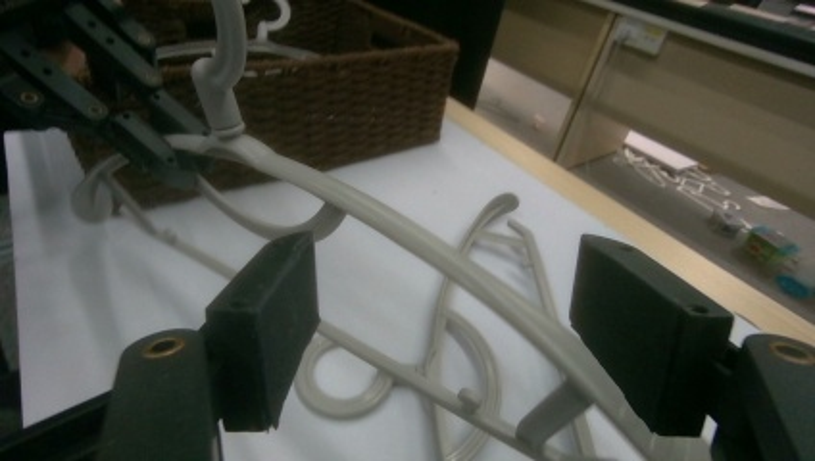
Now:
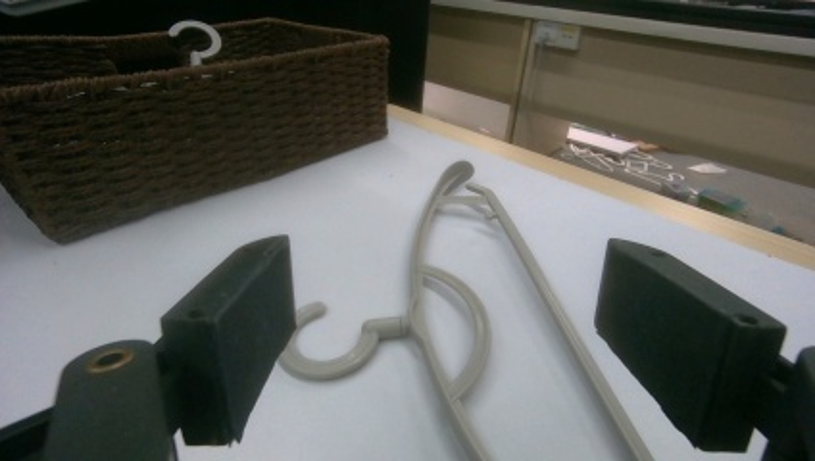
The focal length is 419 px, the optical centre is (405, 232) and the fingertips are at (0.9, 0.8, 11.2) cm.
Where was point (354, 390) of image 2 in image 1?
[365, 432]
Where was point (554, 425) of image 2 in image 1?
out of view
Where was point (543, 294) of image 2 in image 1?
[558, 356]
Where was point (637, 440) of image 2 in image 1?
out of view
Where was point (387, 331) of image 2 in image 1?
[401, 377]
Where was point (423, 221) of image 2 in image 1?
[459, 253]
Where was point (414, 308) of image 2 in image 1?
[431, 357]
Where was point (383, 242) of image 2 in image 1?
[414, 271]
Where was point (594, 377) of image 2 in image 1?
out of view
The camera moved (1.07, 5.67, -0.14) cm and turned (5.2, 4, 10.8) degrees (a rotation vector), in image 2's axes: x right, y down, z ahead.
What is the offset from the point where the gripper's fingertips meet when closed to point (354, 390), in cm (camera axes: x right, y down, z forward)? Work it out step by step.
Match in image 1: (365, 432)
Lens distortion: small
Corrected for the turn = (365, 432) rotated by (-5.2, -4, -10.8) degrees = (377, 489)
Disparity in y = 489 − 390 = 99 px
Pixels from centre = 489 − 232 = 257 px
Depth = (focal length × move down − pixels from centre × move ahead) ÷ disparity = (419 × 5.67 − 257 × (-0.14)) ÷ 99 = (2375.73 − (-35.98)) ÷ 99 = 2411.71 ÷ 99 = 24.4 cm
Right of the camera = (x − centre x) × depth ÷ focal length = (354 − 405) × 24.4 ÷ 419 = -3.0 cm
Down from the camera = (y − centre y) × depth ÷ focal length = (390 − 232) × 24.4 ÷ 419 = 9.2 cm
From the fingertips = (right, down, depth) − fingertips = (-3.0, 9.2, 24.4) − (0.9, 0.8, 11.2) = (-3.9, 8.4, 13.2) cm
Would closing now pinch that exact spot? no
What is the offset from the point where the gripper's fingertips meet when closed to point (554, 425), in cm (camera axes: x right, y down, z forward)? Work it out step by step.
Match in image 1: out of view, so can't triangulate
Depth by eye ≈ 22.0 cm
Right of the camera ≈ 7.9 cm
Down from the camera ≈ 10.3 cm
From the fingertips = (right, down, depth) − fingertips = (7.9, 10.3, 22.0) − (0.9, 0.8, 11.2) = (7.0, 9.5, 10.8) cm
Would closing now pinch that exact spot? no
